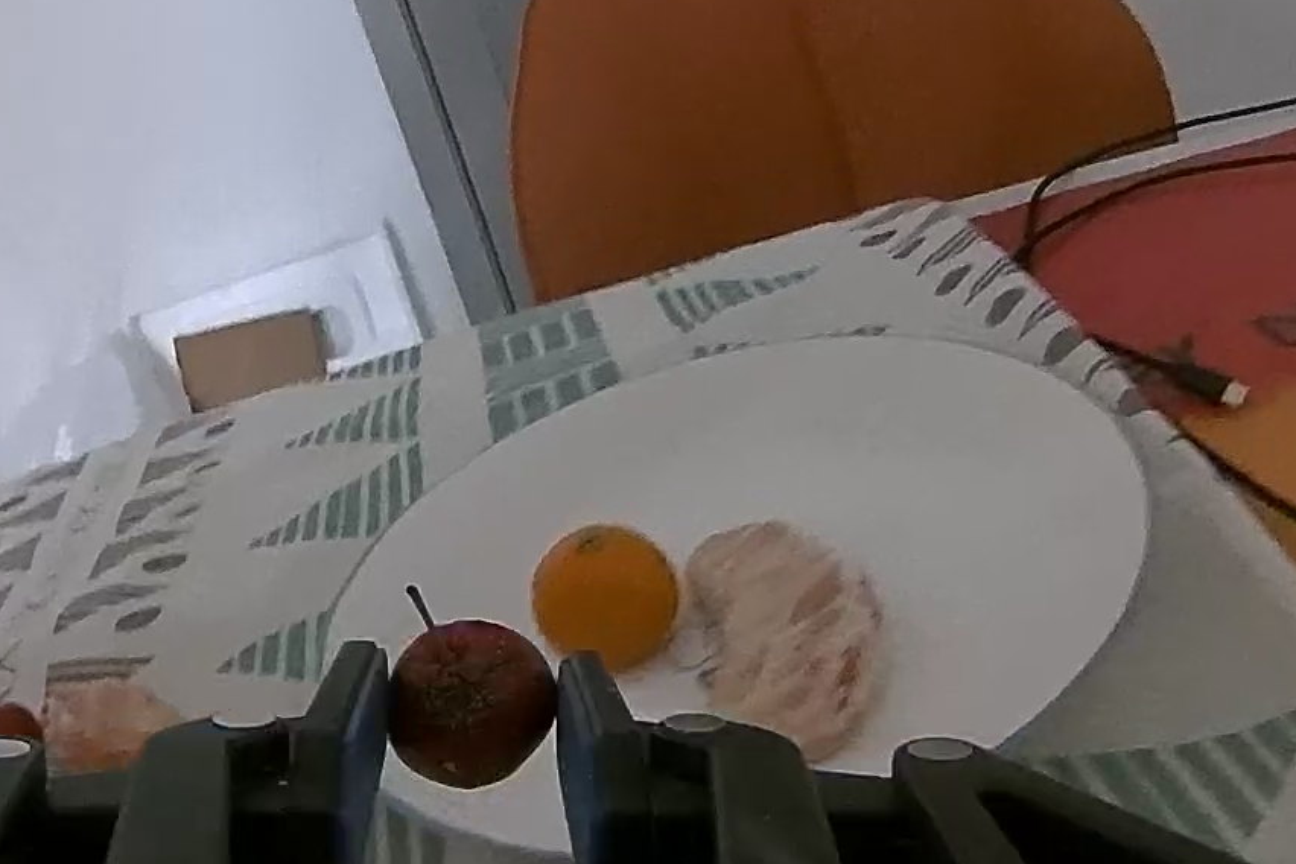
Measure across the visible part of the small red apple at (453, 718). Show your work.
True size ≈ 2.0 cm
Edges: (427, 779), (495, 622)
Apparent size = √((495 − 427)² + (779 − 622)²) = 171 px
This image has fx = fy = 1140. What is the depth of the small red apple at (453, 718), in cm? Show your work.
Depth = focal length × true size / apparent size = 1140 × 2.0 / 171 = 13.3 cm
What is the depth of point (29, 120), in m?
1.711
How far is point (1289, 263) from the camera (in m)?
0.361
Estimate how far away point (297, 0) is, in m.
1.645
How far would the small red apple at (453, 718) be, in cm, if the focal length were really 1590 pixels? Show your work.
Depth = focal length × true size / apparent size = 1590 × 2.0 / 171 = 18.6 cm
